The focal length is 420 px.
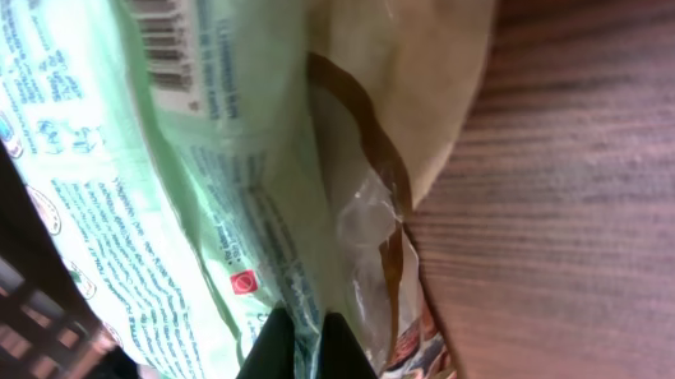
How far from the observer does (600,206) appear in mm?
84

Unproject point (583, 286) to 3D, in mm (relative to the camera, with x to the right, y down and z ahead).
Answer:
(58, 23, 100)

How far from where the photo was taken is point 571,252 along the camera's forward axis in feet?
0.311

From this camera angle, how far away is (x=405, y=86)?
0.081 metres

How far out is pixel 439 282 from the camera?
4.85 inches

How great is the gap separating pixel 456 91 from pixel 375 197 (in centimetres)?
3.0

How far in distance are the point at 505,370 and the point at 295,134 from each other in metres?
0.113

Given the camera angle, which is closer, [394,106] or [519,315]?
[394,106]

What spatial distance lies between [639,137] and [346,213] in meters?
0.057

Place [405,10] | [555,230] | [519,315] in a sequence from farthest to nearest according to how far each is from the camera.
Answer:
[519,315] → [555,230] → [405,10]

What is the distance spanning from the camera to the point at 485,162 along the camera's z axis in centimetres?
8.9

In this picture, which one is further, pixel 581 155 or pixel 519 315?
pixel 519 315

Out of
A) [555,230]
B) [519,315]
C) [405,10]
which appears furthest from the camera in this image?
[519,315]

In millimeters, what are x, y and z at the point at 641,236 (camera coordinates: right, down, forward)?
(60, 9, 84)

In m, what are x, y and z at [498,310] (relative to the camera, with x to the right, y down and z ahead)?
(0.046, 0.035, 0.120)

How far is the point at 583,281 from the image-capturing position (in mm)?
99

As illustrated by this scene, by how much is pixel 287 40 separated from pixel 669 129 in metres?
0.064

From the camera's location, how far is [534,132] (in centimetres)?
8.0

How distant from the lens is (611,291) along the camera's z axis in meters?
0.097

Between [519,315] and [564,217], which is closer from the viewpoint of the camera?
[564,217]

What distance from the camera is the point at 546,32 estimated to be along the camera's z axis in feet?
0.221

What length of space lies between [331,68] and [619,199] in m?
0.061

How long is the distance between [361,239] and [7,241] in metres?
0.233
